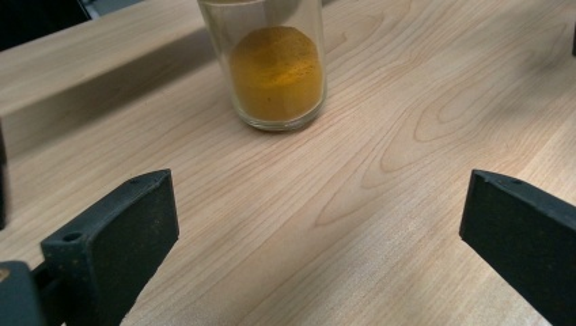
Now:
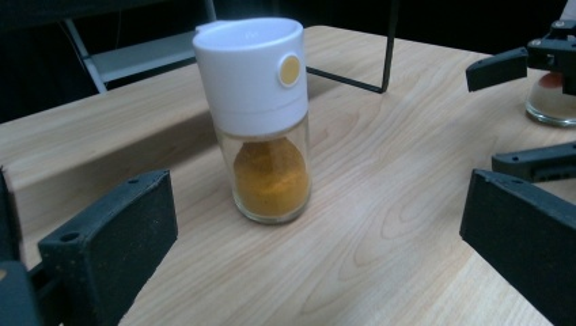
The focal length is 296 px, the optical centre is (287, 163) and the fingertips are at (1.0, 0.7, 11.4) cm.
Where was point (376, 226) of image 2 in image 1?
[408, 128]
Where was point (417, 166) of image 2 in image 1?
[459, 63]
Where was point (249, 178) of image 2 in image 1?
[248, 72]
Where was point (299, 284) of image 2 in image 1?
[313, 194]
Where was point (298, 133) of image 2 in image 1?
[309, 20]
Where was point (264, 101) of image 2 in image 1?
out of view
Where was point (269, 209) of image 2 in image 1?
[274, 110]
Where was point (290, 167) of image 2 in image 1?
[298, 57]
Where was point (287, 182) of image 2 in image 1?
[295, 73]
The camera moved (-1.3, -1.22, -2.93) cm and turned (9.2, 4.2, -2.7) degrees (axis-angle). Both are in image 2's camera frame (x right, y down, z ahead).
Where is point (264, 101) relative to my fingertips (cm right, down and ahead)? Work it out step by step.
Same point in image 1: out of view, so can't triangulate
Estimated depth ≈ 19.7 cm
Right of the camera = (x − centre x) × depth ÷ focal length = (264 − 287) × 19.7 ÷ 296 = -1.5 cm
Down from the camera = (y − centre y) × depth ÷ focal length = (101 − 163) × 19.7 ÷ 296 = -4.1 cm
Offset = (right, down, depth) − fingertips = (-1.5, -4.1, 19.7) − (1.0, 0.7, 11.4) = (-2.5, -4.8, 8.3) cm
Is that point where the fingertips would close? no
